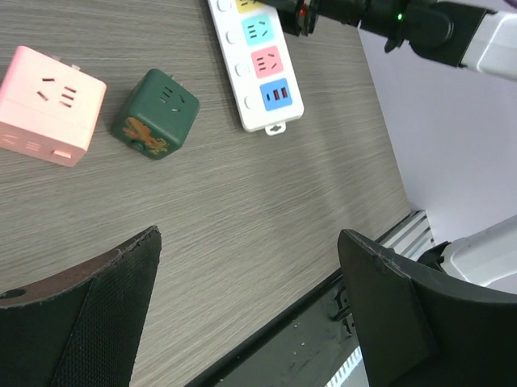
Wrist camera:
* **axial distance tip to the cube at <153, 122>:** 14.0 cm
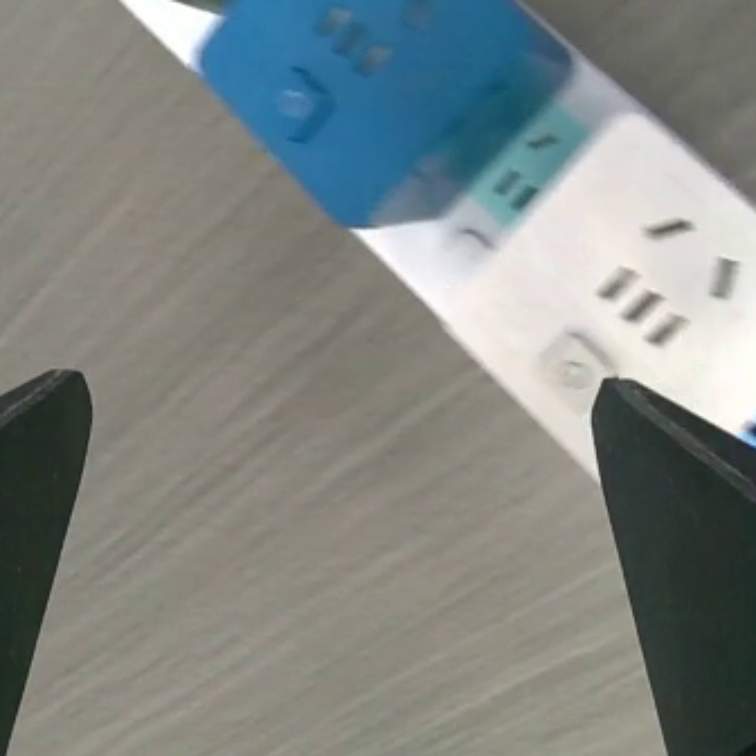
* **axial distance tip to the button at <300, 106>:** 7.2 cm
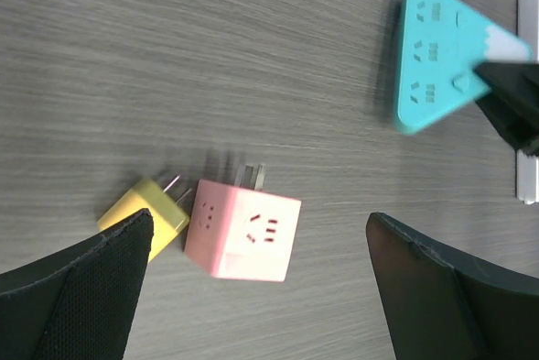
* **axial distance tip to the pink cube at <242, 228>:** 3.9 cm
